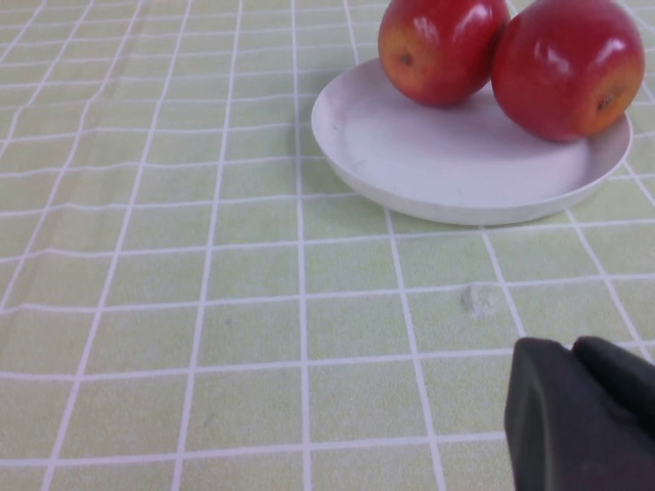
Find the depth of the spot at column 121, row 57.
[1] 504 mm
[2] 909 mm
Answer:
1
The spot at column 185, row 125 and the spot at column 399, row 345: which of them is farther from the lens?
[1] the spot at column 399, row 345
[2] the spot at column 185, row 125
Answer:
2
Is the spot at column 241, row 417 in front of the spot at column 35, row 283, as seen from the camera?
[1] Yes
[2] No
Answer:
1
